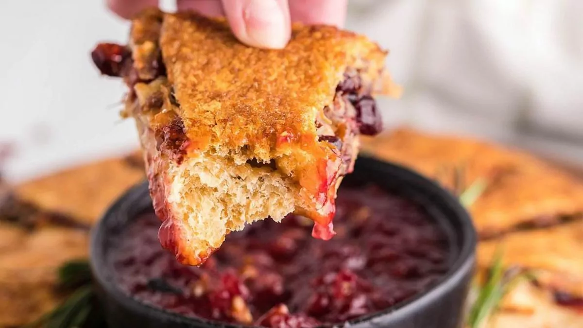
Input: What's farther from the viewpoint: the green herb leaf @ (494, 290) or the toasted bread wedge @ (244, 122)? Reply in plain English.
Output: Out of the green herb leaf @ (494, 290) and the toasted bread wedge @ (244, 122), the one further from the camera is the green herb leaf.
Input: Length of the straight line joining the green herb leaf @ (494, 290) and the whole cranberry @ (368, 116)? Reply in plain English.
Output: distance from the green herb leaf @ (494, 290) to the whole cranberry @ (368, 116) is roughly 3.9 inches
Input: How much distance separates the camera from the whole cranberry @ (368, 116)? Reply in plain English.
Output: The estimated depth of the whole cranberry @ (368, 116) from the camera is 10.7 inches.
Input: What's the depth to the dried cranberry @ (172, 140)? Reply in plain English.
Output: The dried cranberry @ (172, 140) is at a depth of 9.2 inches.
